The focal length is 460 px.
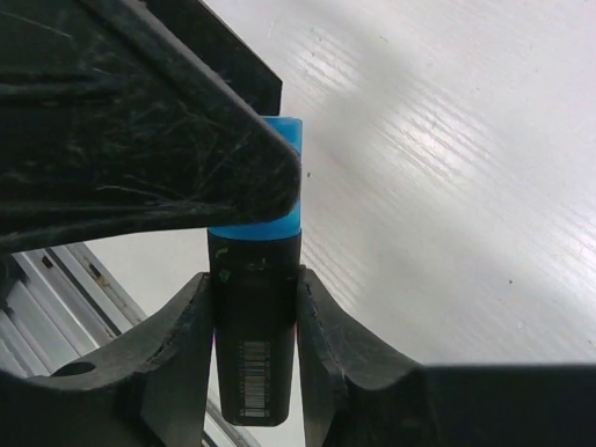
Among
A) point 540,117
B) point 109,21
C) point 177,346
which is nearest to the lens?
point 109,21

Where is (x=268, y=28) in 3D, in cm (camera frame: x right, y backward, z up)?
(-1.7, -25.6, 11.0)

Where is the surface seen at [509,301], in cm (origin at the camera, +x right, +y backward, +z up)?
(9.6, -21.2, -3.6)

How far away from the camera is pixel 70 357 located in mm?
299

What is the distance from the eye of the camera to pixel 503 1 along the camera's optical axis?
0.216 m

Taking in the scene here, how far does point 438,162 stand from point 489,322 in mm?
78

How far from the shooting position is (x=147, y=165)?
0.073 metres

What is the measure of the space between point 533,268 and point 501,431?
0.656ft

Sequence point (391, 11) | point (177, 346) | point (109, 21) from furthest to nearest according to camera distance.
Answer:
point (391, 11), point (177, 346), point (109, 21)

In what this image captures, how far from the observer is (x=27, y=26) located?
6.1 cm

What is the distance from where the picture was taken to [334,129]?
0.242m

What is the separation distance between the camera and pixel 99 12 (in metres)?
0.062

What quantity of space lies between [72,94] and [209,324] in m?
0.074

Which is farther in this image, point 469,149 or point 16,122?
point 469,149

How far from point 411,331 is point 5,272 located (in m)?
0.281

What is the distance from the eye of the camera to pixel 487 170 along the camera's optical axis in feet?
0.711

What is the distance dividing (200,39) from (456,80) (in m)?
0.143

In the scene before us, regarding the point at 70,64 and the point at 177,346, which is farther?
the point at 177,346

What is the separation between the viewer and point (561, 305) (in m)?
0.205

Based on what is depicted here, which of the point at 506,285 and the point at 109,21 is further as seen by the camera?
the point at 506,285

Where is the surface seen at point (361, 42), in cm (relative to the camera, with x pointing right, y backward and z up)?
(3.3, -23.8, 9.4)

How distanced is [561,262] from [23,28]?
0.707 feet

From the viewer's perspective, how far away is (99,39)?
0.210 ft
